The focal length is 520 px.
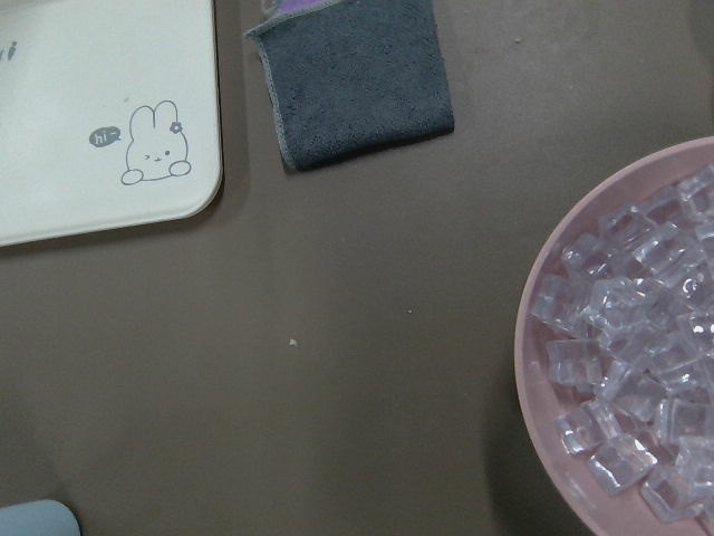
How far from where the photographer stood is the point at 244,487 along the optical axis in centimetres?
35.4

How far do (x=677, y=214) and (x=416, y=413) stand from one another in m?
0.19

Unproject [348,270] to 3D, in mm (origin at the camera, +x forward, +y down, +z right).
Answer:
(358, 3, -7)

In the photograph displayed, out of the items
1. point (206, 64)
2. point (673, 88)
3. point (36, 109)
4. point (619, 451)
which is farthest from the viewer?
point (36, 109)

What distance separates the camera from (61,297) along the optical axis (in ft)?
1.33

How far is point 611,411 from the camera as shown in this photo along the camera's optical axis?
0.883 feet

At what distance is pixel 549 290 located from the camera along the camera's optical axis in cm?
26.6

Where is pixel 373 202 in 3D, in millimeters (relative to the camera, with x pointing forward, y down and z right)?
(361, -45, 10)

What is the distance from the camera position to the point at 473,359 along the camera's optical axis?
13.09 inches

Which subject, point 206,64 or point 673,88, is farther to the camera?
point 206,64

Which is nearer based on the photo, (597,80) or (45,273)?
(597,80)

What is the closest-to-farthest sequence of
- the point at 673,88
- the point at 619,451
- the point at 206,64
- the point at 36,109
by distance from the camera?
the point at 619,451 → the point at 673,88 → the point at 206,64 → the point at 36,109

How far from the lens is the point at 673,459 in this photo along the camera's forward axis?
0.26 m

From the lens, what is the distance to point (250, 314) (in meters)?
0.37

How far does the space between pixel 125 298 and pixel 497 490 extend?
296 millimetres

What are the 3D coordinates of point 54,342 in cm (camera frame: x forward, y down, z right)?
(40.2, 5.9, -23.7)

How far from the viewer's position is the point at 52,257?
1.353 ft

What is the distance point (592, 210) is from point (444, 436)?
16.8cm

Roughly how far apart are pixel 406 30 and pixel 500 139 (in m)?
0.10

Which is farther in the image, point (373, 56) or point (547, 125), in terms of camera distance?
point (373, 56)

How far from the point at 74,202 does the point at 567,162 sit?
0.37 m

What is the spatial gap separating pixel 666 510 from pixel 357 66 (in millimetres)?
324

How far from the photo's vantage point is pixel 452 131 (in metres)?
0.35
